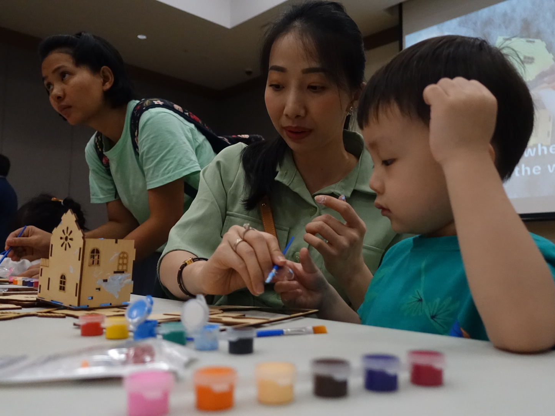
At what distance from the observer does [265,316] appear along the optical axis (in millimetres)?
674

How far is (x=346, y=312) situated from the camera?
0.80 m

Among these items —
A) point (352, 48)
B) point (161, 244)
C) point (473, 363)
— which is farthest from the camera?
point (161, 244)

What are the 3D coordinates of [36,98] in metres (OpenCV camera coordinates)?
(-2.17, -0.99, 4.20)

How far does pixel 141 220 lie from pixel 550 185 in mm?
2242

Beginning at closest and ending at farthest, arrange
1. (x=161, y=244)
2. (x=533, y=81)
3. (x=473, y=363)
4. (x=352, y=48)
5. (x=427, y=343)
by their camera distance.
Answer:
1. (x=473, y=363)
2. (x=427, y=343)
3. (x=352, y=48)
4. (x=161, y=244)
5. (x=533, y=81)

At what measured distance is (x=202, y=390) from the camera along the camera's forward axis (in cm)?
28

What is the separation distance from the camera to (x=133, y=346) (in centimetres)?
39

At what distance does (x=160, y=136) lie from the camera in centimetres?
133

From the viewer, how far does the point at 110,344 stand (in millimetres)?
467

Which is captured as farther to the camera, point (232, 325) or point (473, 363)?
point (232, 325)

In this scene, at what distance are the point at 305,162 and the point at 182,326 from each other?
648 millimetres

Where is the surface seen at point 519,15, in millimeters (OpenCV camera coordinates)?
(1441, -1147, 2739)

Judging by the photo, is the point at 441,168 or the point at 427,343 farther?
the point at 441,168

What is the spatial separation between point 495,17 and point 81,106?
101 inches

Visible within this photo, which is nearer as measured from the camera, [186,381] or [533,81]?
[186,381]

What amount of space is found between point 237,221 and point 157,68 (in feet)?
13.4

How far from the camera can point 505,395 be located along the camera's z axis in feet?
1.02

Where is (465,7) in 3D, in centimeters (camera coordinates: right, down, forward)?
(122, -130, 299)

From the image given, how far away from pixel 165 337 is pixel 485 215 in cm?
34

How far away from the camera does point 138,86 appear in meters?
4.72

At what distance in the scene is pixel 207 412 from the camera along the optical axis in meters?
0.28

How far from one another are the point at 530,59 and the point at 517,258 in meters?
2.72
